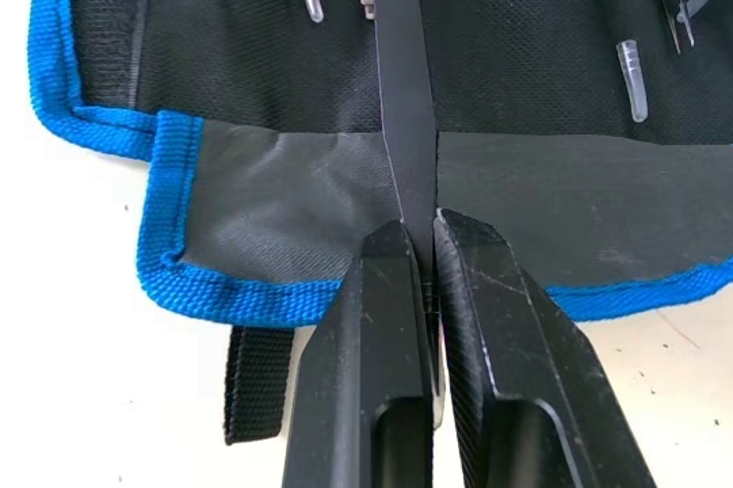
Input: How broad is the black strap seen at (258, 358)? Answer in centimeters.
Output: I'd say 1.3 cm.
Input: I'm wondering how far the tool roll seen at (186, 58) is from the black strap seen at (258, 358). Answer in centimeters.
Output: approx 7.2 cm
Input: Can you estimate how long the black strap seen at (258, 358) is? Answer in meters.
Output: That's around 0.024 m.
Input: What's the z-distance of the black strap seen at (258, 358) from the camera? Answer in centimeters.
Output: The depth is 11.2 cm.
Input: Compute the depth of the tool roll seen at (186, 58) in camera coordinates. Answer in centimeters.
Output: Estimated at 12.9 cm.
